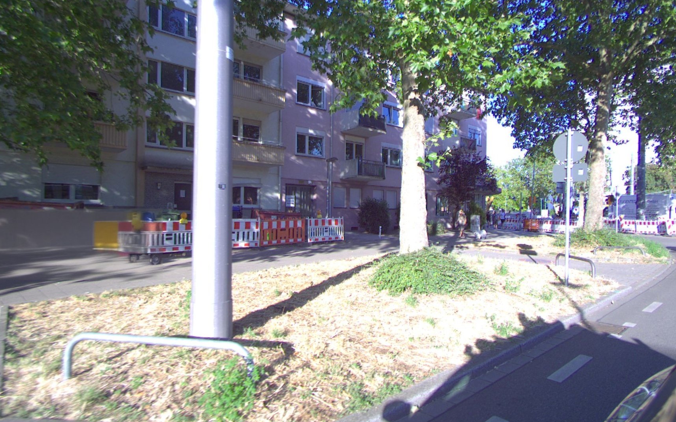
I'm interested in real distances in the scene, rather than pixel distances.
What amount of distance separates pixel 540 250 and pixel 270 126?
13521 millimetres

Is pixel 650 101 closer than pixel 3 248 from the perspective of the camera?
No

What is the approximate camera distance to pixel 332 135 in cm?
2326

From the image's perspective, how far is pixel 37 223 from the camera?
9.65 metres

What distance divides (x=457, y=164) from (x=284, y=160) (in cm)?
1275

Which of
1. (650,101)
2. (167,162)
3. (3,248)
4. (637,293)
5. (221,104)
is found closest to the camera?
(221,104)

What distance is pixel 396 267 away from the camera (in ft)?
21.7

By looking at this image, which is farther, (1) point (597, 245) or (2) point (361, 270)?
(1) point (597, 245)

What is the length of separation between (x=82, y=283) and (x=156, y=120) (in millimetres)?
10809

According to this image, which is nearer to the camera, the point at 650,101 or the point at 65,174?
the point at 65,174

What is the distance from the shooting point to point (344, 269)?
28.0 ft

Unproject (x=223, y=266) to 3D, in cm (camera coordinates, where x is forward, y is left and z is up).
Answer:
(983, 291, -135)

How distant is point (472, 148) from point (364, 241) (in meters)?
17.5

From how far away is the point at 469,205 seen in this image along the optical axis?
29.3 m

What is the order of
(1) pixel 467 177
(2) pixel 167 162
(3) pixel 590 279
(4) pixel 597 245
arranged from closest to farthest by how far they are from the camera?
1. (3) pixel 590 279
2. (4) pixel 597 245
3. (2) pixel 167 162
4. (1) pixel 467 177

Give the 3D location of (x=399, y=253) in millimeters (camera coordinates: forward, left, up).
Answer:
(7170, -1103, -742)

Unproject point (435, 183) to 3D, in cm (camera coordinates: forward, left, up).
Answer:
(3029, -736, 199)

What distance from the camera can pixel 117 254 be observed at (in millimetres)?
10354

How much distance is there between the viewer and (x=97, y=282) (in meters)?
7.72

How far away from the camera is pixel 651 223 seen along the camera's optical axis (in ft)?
103

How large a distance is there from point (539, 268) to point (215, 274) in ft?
23.8

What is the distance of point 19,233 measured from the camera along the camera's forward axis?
8572 millimetres

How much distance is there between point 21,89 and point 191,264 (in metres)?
5.30
